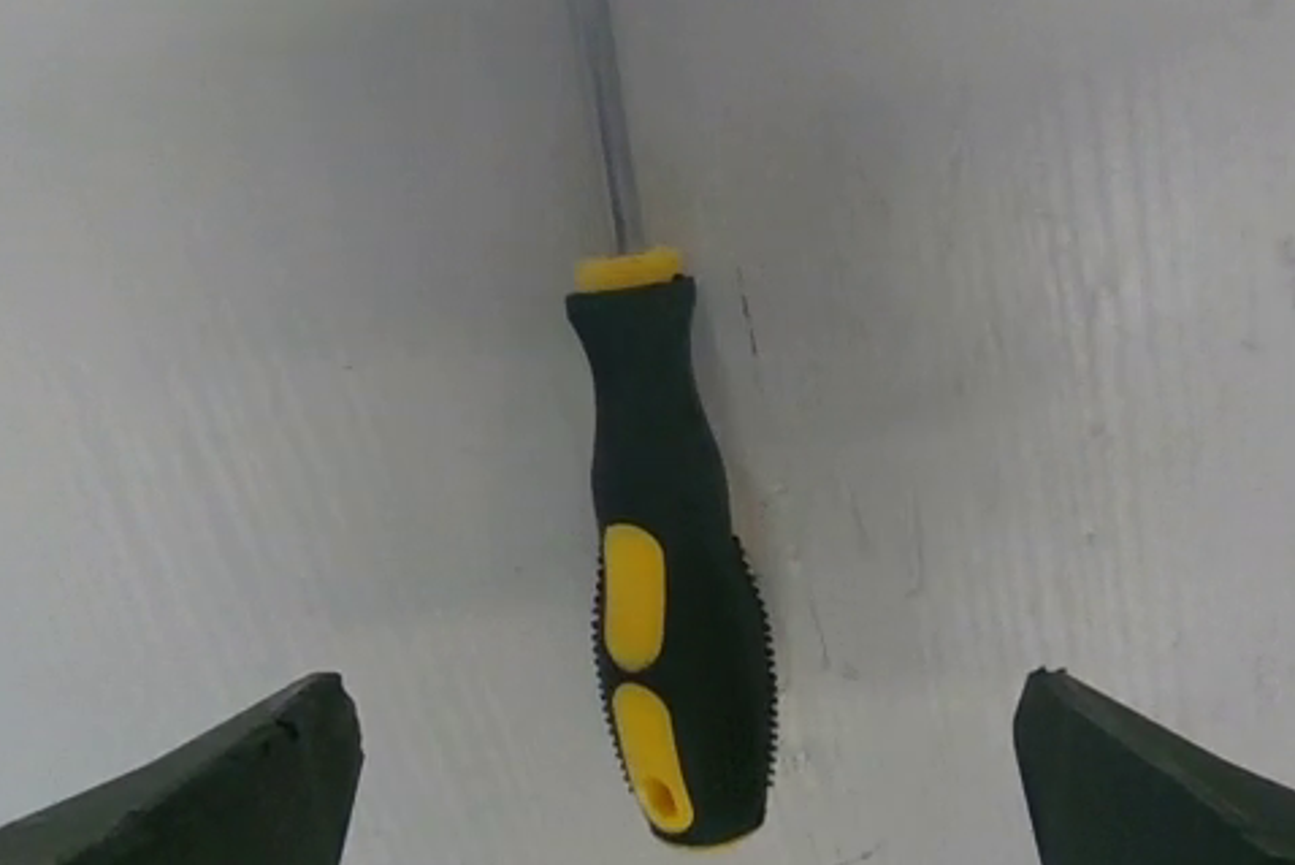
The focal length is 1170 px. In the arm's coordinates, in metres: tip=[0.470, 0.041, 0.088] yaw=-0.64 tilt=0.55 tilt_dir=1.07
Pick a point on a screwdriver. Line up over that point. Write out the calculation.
Screwdriver: at (678, 600)
Where the gripper would land: (715, 568)
Error right in the image: about -0.006 m
Error up in the image: about -0.006 m
Image right, in the arm's axes = (cos(yaw), sin(yaw)) = (cos(-0.64), sin(-0.64)) = (0.802, -0.597)
Image up, in the arm's axes = (-sin(yaw), cos(yaw)) = (0.597, 0.802)
Move = error right * image right + error up * image up = -0.006 * (0.802, -0.597) + (-0.006) * (0.597, 0.802) = (-0.008, -0.001) m
New position = tip + move = (0.470, 0.041) + (-0.008, -0.001) = (0.462, 0.040) m
Length of the move = sqrt((-0.008)^2 + (-0.001)^2) = 0.008 m
Already lined up (within 0.02 m)? 0.008 < 0.02, so yes
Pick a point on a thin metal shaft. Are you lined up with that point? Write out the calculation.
Thin metal shaft: at (591, 31)
Where the gripper would land: (715, 568)
Error right in the image: about -0.020 m
Error up in the image: about 0.080 m
Image right, in the arm's axes = (cos(yaw), sin(yaw)) = (cos(-0.64), sin(-0.64)) = (0.802, -0.597)
Image up, in the arm's axes = (-sin(yaw), cos(yaw)) = (0.597, 0.802)
Move = error right * image right + error up * image up = -0.020 * (0.802, -0.597) + 0.080 * (0.597, 0.802) = (0.032, 0.076) m
New position = tip + move = (0.470, 0.041) + (0.032, 0.076) = (0.502, 0.117) m
Length of the move = sqrt(0.032^2 + 0.076^2) = 0.082 m
Lined up (within 0.02 m)? 0.082 >= 0.02, so no
